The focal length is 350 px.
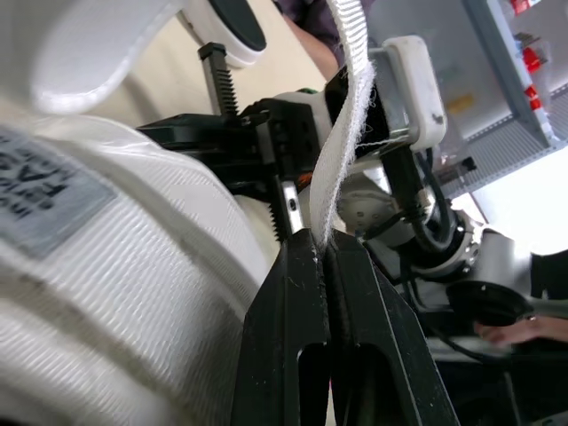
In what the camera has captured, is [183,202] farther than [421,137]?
No

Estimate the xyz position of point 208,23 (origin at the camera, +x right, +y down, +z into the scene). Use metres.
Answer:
(-0.060, -0.151, 0.275)

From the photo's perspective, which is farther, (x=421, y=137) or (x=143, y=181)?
(x=421, y=137)

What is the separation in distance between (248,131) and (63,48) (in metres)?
0.096

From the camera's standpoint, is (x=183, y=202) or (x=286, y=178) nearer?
(x=183, y=202)

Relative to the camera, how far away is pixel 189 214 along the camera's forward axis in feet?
0.290

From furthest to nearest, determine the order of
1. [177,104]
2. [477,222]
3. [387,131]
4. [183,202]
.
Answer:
1. [477,222]
2. [177,104]
3. [387,131]
4. [183,202]

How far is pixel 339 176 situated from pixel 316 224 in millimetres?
14

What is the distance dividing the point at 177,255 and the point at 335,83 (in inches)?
5.29

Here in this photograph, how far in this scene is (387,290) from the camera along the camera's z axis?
0.220 ft

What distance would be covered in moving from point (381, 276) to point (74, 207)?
0.192 feet

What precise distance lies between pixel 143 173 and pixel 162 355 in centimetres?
4.3

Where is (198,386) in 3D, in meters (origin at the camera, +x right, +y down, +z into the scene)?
(-0.017, 0.034, 0.068)

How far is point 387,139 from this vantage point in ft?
0.464

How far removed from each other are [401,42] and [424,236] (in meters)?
0.087

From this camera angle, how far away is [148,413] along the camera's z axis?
61 millimetres

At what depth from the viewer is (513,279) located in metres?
0.285

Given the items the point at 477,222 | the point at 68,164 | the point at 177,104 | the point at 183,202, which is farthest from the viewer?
the point at 477,222

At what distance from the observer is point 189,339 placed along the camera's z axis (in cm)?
6.9

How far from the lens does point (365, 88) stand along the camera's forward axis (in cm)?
7.5

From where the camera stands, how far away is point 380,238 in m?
0.290

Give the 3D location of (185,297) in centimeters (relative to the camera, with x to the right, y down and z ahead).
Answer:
(-2.1, 1.8, 7.3)

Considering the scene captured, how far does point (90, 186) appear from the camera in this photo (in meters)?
0.064
